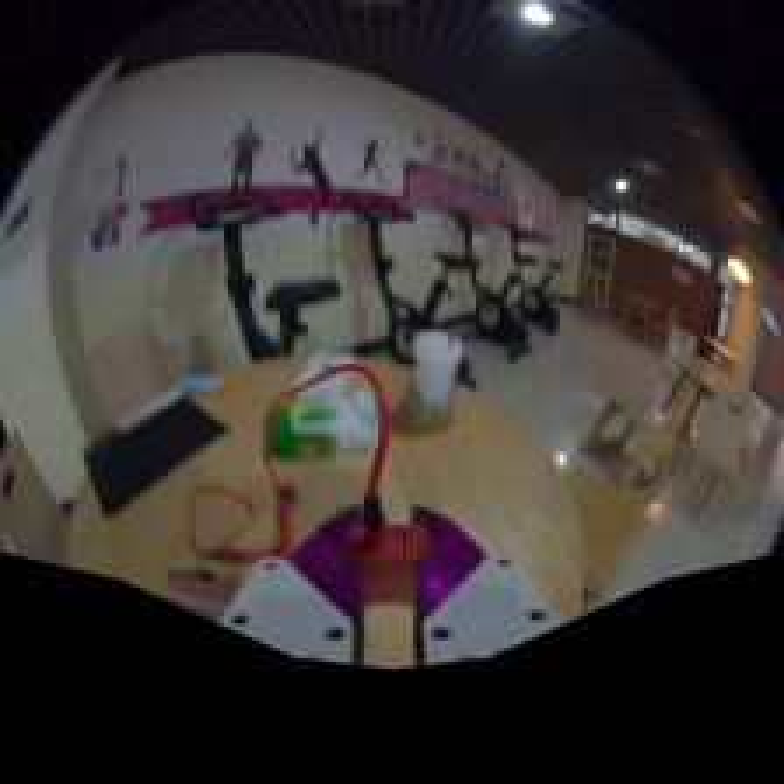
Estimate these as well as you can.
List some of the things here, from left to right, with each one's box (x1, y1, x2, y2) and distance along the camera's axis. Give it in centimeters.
orange and blue object: [182, 374, 234, 396], 62.9 cm
red charging cable: [189, 364, 388, 570], 39.4 cm
black exercise bike: [189, 192, 340, 360], 125.1 cm
black exercise bike: [346, 196, 476, 388], 206.1 cm
white plastic cup: [413, 329, 462, 410], 51.7 cm
black exercise bike: [438, 214, 532, 360], 304.3 cm
black exercise bike: [500, 231, 567, 336], 390.6 cm
wooden chair: [567, 469, 648, 609], 69.1 cm

